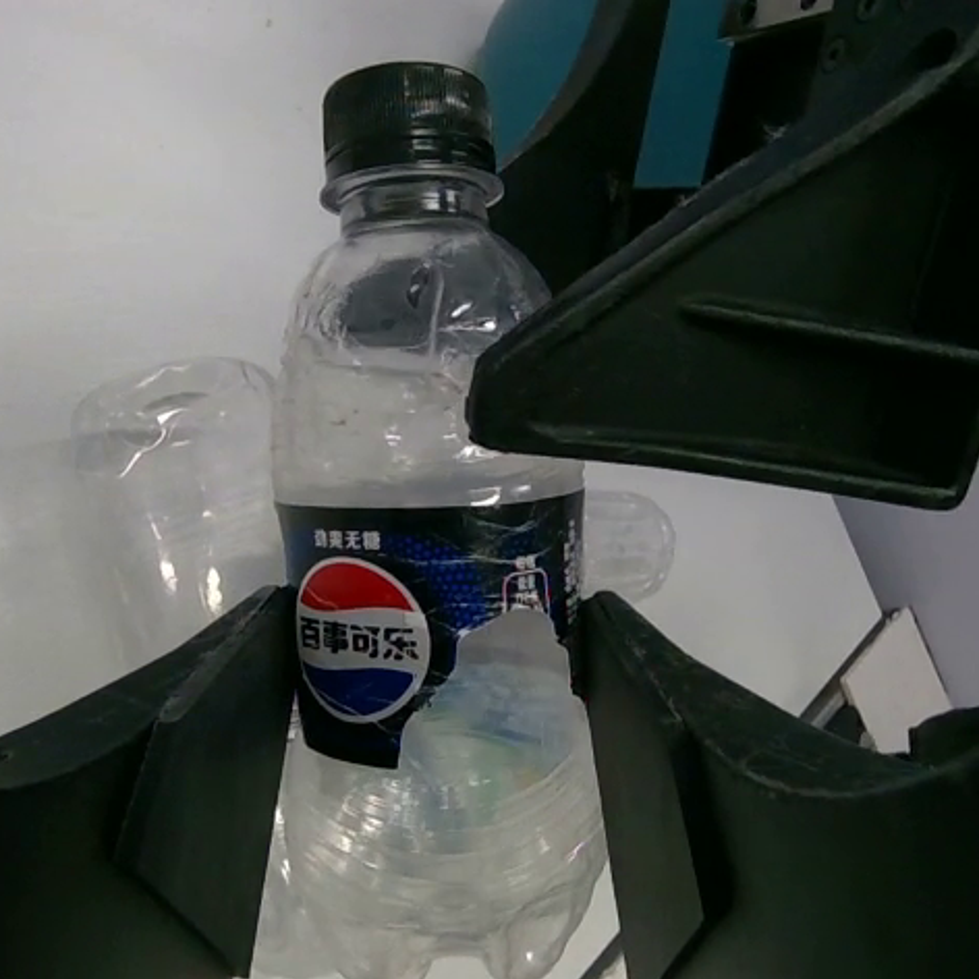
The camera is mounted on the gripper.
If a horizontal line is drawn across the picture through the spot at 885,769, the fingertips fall above it.
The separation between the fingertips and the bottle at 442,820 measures 3.9 centimeters.
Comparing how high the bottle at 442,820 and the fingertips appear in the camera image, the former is lower.
